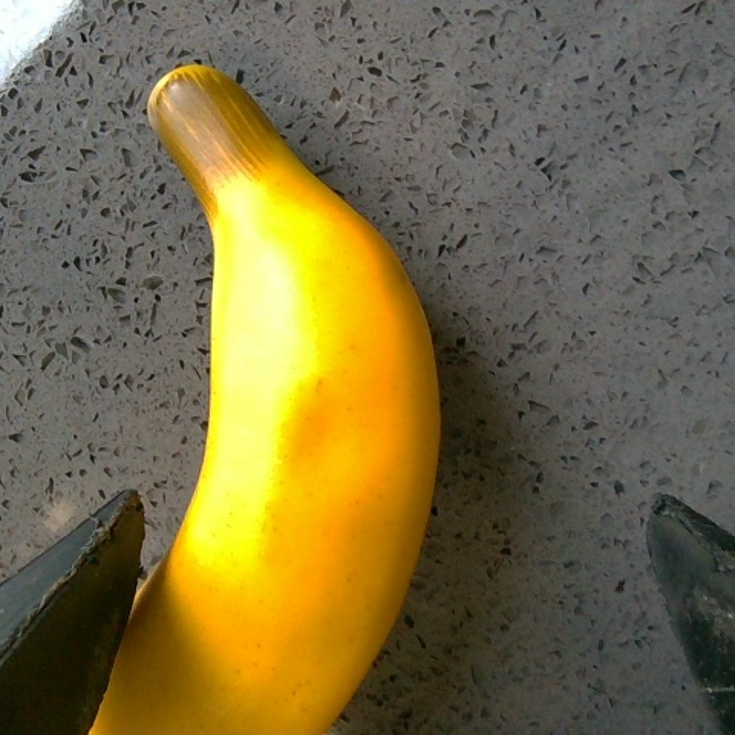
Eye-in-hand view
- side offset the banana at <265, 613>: Left 1.9 cm
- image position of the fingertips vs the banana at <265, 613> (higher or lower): Higher
